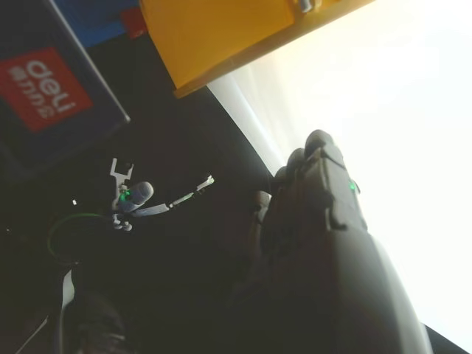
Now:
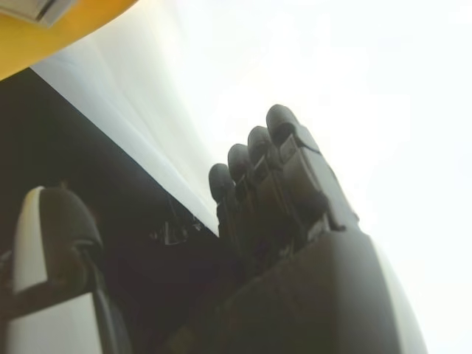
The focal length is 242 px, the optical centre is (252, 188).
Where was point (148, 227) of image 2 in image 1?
[251, 196]
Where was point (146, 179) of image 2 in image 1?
[255, 160]
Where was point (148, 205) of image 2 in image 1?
[253, 180]
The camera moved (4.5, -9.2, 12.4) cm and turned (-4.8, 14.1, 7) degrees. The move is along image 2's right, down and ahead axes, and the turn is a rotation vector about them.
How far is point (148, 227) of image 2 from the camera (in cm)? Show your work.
Match in image 1: (251, 196)
Lens distortion: small
Corrected for the turn = (251, 196) rotated by (4.8, -14.1, -7) degrees = (190, 179)
Shift in y = 179 - 227 = -48 px
Pixels from centre = 179 - 188 = -9 px
Depth = (focal length * move down - pixels from centre * move ahead) / shift = (242 * (-9.2) - (-9) * 12.4) / (-48) = (-2226.4 - (-111.6)) / (-48) = -2114.8 / (-48) = 44.1 cm
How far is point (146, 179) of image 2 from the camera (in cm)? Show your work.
Match in image 1: (255, 160)
Lens distortion: small
Corrected for the turn = (255, 160) rotated by (4.8, -14.1, -7) degrees = (189, 142)
Shift in x = 189 - 146 = 43 px
Pixels from centre = 189 - 252 = -63 px
Depth = (focal length * move right - pixels from centre * move ahead) / shift = (242 * 4.5 - (-63) * 12.4) / 43 = (1089 - (-781.2)) / 43 = 1870.2 / 43 = 43.5 cm
